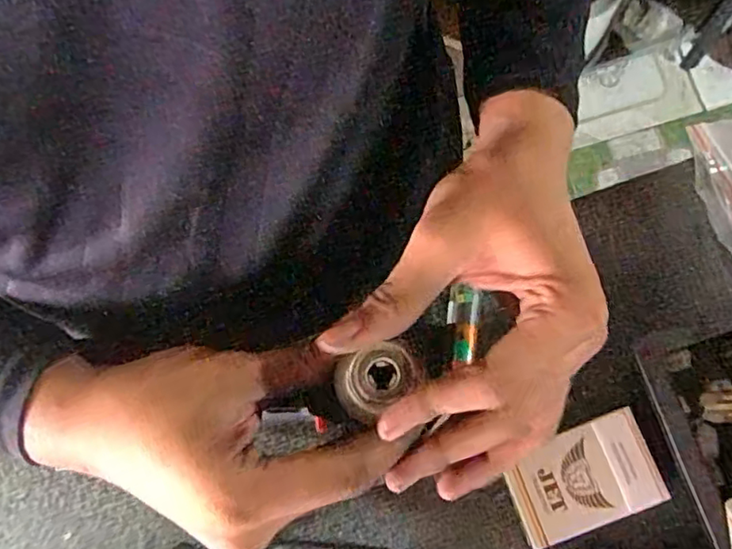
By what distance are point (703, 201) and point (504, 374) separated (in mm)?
270

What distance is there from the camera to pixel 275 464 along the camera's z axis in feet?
0.808

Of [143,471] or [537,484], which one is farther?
[537,484]

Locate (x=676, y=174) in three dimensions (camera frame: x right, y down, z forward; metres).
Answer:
(0.229, -0.073, 0.433)

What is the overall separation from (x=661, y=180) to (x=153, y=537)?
17.07 inches

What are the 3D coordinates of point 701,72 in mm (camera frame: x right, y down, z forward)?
(904, -539, 1594)

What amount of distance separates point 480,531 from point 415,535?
42 mm

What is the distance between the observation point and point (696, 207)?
0.419 meters

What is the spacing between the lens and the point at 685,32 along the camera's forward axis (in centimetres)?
147.5

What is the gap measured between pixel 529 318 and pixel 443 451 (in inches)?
2.76

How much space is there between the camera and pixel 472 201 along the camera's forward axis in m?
0.260

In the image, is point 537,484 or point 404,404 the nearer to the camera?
point 404,404

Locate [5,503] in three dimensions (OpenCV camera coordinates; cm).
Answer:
(-23.5, 15.2, 40.8)

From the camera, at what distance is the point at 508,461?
0.281 m

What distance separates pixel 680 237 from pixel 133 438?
1.240 ft

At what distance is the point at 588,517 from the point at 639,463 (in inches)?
1.79

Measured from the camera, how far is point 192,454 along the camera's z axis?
24.7cm

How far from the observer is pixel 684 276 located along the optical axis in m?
0.418

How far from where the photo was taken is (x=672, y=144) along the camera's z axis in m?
1.539

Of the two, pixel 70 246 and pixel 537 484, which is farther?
pixel 537 484

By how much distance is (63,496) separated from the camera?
1.331ft
